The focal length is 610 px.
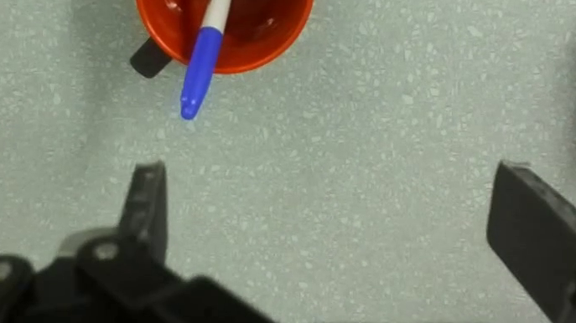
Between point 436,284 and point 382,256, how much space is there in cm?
4.4

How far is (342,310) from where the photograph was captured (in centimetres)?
47.1

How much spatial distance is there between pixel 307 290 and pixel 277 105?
14.4 cm

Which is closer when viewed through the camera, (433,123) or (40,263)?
(433,123)

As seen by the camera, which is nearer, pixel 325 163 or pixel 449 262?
pixel 325 163

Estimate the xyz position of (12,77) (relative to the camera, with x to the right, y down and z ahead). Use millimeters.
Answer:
(-187, -57, 395)

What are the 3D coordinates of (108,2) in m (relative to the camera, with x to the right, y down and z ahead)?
(-0.115, -0.102, 0.377)

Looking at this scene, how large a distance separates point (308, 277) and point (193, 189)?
4.19 inches

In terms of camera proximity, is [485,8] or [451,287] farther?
[451,287]

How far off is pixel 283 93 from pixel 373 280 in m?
0.155

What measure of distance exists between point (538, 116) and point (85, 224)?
0.315 m

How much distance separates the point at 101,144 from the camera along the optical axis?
16.37 inches

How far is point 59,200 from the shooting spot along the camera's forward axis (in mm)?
433

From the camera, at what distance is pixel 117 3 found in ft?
1.236

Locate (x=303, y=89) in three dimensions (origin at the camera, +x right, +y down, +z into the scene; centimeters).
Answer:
(1.0, -4.7, 40.2)

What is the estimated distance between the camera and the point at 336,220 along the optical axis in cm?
44.1

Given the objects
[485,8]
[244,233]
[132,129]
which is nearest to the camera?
[485,8]

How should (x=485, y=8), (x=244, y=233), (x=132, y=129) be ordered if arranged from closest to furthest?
(x=485, y=8)
(x=132, y=129)
(x=244, y=233)

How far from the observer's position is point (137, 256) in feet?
0.374

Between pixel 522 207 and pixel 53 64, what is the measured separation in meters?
0.327

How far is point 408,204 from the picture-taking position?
43.6 cm

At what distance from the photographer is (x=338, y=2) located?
0.380 metres

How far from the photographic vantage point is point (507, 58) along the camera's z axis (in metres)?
0.397
